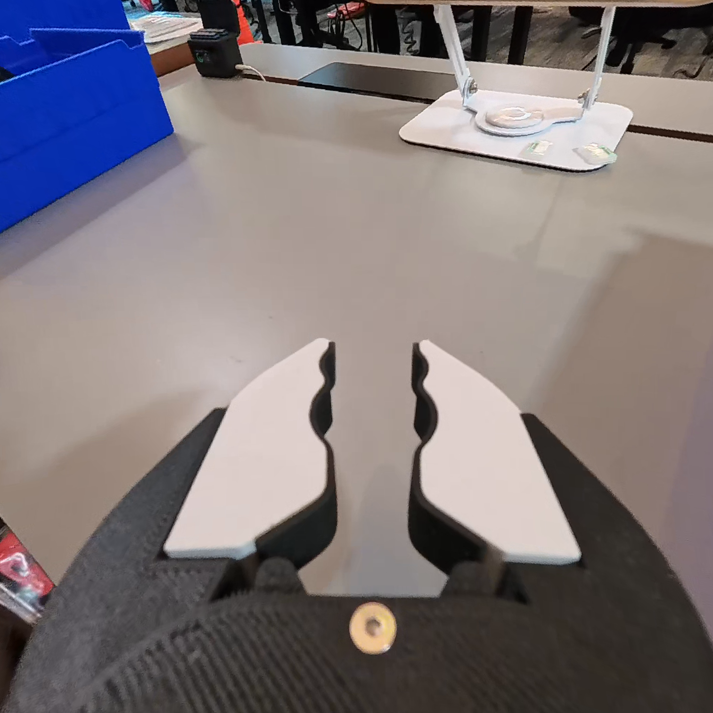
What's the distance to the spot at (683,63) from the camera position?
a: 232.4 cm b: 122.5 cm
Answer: a
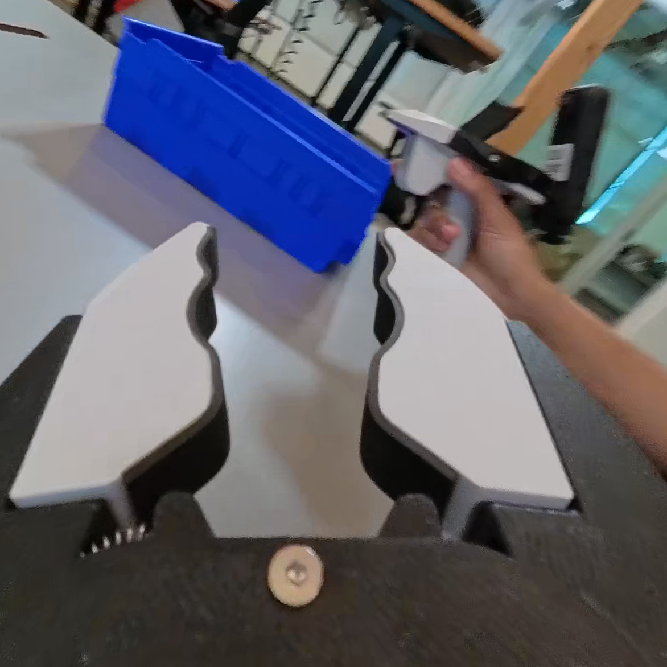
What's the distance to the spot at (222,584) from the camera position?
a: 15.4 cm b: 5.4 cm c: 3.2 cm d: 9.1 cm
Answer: b
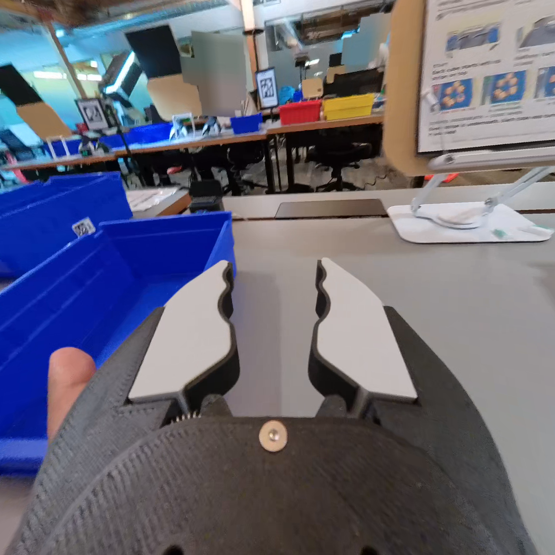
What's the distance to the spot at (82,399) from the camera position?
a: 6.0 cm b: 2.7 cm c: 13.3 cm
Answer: a
